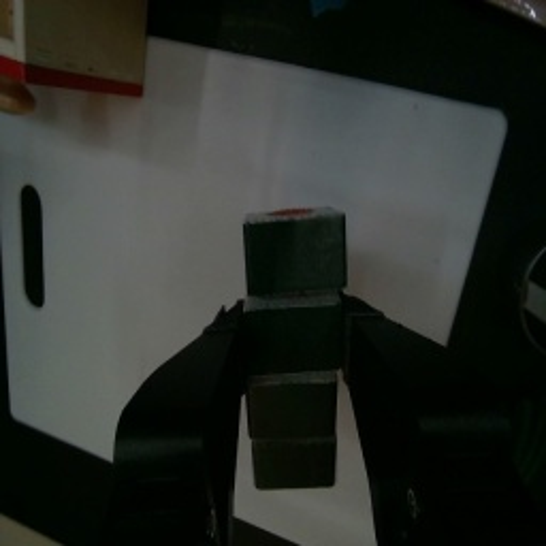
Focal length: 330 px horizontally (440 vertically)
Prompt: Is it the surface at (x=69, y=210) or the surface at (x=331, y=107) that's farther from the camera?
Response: The farther one is the surface at (x=69, y=210).

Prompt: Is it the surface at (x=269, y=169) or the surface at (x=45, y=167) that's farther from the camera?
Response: The farther one is the surface at (x=45, y=167).

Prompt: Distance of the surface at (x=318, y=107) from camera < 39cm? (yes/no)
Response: Yes

